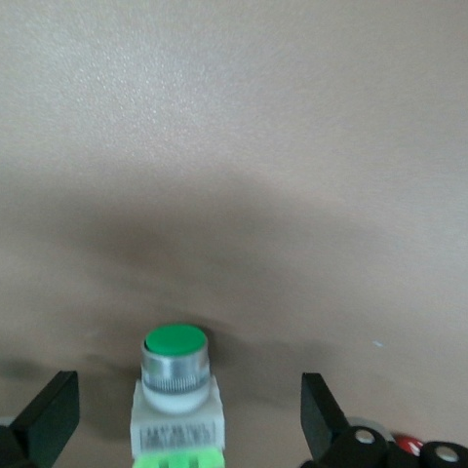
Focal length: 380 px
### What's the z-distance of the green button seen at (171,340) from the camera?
Approx. 6.1 inches.

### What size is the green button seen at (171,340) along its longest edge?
Approx. 1.0 inches.

